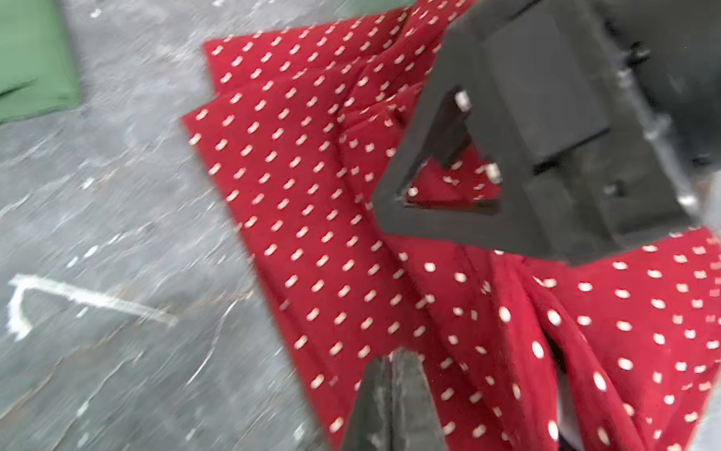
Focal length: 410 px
In the comparison between the point at (x=0, y=70) and the point at (x=441, y=102), the closer to the camera is the point at (x=441, y=102).
Between the point at (x=552, y=309) and the point at (x=249, y=154), the one more in the foreground is the point at (x=552, y=309).
The distance between the lens and the point at (x=552, y=349) is 0.168 meters.
